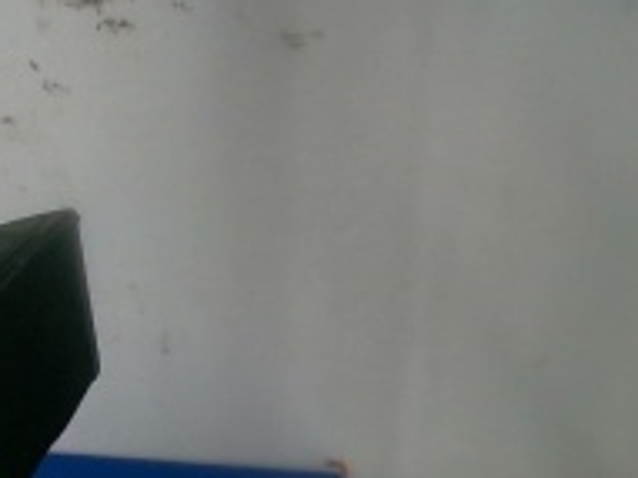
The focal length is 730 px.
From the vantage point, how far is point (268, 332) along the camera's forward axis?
1.021ft

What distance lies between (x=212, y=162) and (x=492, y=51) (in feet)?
0.381

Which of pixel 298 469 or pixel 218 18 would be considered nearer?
pixel 218 18

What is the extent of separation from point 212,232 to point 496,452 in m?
0.155

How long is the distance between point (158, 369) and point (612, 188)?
20.5cm

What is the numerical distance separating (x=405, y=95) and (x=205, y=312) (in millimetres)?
125

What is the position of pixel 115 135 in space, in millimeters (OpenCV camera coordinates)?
(-80, -41, 291)

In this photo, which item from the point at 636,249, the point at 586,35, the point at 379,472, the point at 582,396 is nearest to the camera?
the point at 586,35

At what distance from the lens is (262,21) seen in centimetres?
26.8

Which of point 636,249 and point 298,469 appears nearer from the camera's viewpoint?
point 636,249

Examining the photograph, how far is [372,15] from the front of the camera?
26.1 centimetres

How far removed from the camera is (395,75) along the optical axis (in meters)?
0.267

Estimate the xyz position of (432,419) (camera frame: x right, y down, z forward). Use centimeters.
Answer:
(5.0, 7.8, 31.4)

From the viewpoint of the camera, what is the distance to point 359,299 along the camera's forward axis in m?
0.300

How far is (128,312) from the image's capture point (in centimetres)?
31.7

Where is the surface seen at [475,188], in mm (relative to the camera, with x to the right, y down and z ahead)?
(61, -20, 277)

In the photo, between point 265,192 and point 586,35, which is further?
point 265,192

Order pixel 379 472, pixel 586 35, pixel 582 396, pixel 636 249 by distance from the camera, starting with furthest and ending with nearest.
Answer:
pixel 379 472 → pixel 582 396 → pixel 636 249 → pixel 586 35

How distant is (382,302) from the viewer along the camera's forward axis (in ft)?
0.981

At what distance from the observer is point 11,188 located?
30.6cm

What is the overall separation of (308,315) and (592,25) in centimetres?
15.9

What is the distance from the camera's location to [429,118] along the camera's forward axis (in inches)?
10.66

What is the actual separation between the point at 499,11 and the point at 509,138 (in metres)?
0.047
